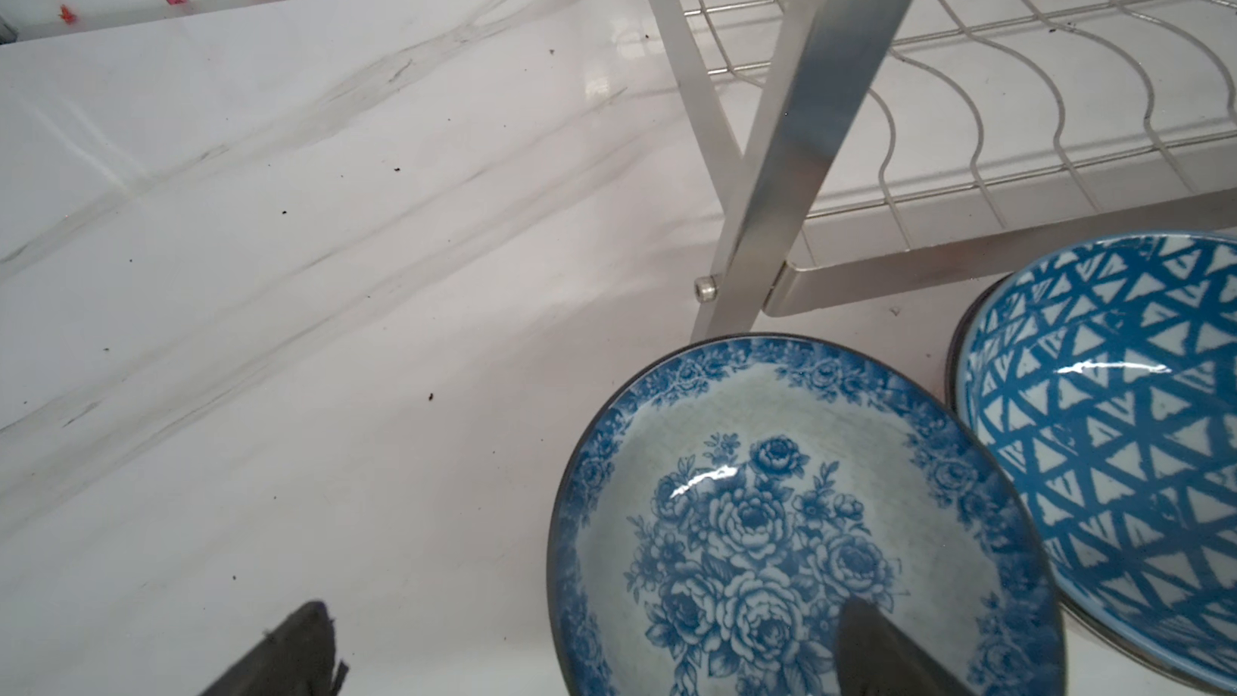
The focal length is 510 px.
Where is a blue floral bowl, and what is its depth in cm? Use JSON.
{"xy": [777, 484], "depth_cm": 17.9}
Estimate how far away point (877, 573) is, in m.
0.160
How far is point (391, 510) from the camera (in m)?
0.206
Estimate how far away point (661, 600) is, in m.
0.168
